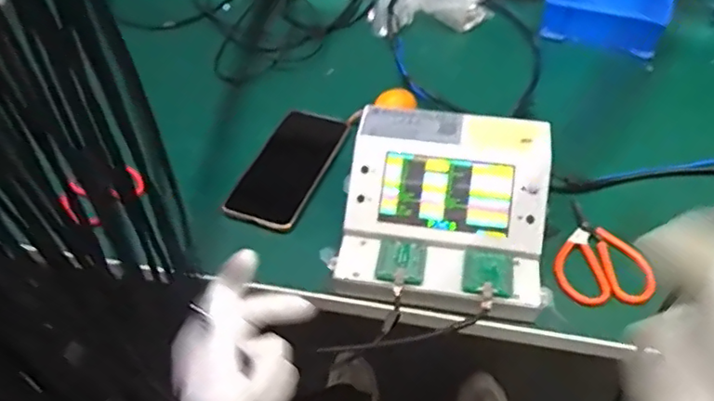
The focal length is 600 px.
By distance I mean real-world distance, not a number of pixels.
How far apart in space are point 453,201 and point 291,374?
203 millimetres

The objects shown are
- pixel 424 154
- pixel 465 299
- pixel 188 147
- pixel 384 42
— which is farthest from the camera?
pixel 384 42

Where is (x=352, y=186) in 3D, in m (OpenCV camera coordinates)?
(-0.004, -0.013, 0.528)

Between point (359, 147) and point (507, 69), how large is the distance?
0.389m

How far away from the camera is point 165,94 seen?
697mm

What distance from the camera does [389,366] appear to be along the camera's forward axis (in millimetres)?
1256

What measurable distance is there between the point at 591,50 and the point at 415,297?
0.476 m

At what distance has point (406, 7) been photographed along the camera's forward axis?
78.4 cm

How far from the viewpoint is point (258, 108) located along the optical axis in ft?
2.358

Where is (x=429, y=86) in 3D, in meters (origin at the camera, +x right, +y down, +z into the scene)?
(0.101, -0.157, 0.824)

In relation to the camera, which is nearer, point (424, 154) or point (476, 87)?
point (424, 154)

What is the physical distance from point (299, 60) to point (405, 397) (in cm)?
78.6

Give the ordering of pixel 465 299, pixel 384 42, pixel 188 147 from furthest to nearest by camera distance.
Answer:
pixel 384 42, pixel 188 147, pixel 465 299

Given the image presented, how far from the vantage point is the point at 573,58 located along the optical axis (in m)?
0.792

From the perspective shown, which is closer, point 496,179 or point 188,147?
point 496,179

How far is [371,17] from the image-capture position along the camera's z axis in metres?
0.817

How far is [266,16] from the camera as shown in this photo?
2.627 ft

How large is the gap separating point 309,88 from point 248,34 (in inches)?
4.84

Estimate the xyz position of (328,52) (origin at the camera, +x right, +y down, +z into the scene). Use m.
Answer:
(-0.037, -0.191, 0.768)

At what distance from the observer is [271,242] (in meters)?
0.563

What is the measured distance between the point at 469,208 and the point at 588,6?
0.389 m

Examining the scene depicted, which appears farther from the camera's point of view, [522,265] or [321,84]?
[321,84]

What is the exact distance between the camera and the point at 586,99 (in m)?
0.816
